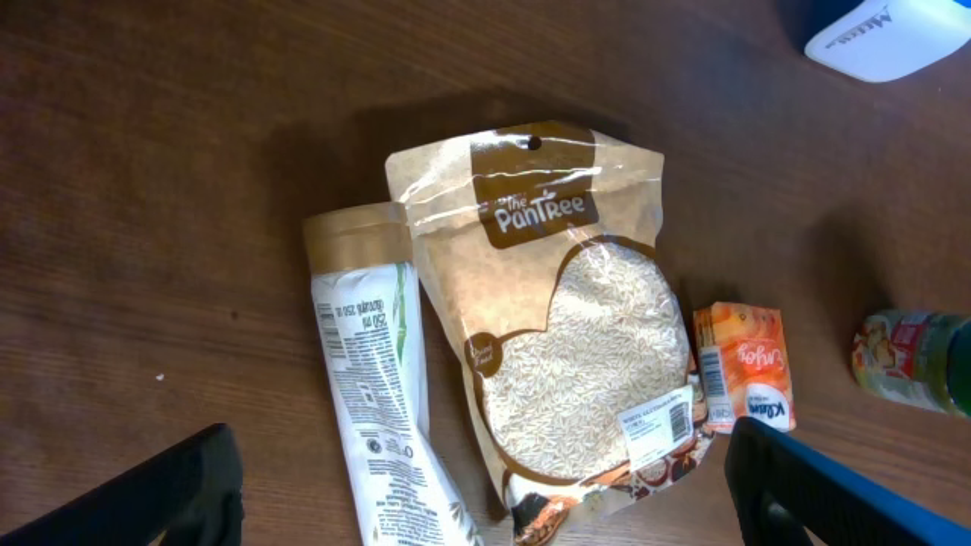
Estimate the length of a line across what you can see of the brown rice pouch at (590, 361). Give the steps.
Physical size ≈ 22.5 cm
Edges: (510, 128), (638, 498)
Apparent size = √((638 − 510)² + (498 − 128)²) = 392 px
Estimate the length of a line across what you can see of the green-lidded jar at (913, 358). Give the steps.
Physical size ≈ 6.2 cm
Edges: (910, 404), (917, 313)
Apparent size = √((917 − 910)² + (404 − 313)²) = 91 px
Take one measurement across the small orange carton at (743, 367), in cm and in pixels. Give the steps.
Physical size ≈ 5.4 cm
Edges: (702, 373), (788, 361)
Apparent size = √((788 − 702)² + (373 − 361)²) = 87 px
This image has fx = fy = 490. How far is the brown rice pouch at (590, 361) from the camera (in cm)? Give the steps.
Distance from the camera = focal length × physical size / apparent size = 490 × 22.5 / 392 = 28.1 cm
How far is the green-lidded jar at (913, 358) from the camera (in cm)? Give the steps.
Distance from the camera = focal length × physical size / apparent size = 490 × 6.2 / 91 = 33.4 cm
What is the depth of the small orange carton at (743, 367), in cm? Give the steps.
Distance from the camera = focal length × physical size / apparent size = 490 × 5.4 / 87 = 30.4 cm
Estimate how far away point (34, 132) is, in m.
0.22
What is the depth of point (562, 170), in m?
0.27
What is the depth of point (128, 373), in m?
0.23
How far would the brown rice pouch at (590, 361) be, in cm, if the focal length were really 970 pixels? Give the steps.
Distance from the camera = focal length × physical size / apparent size = 970 × 22.5 / 392 = 55.7 cm
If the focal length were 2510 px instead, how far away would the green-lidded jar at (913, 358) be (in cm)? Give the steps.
Distance from the camera = focal length × physical size / apparent size = 2510 × 6.2 / 91 = 171.0 cm
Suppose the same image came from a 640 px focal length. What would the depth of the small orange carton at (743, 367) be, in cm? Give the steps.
Distance from the camera = focal length × physical size / apparent size = 640 × 5.4 / 87 = 39.7 cm
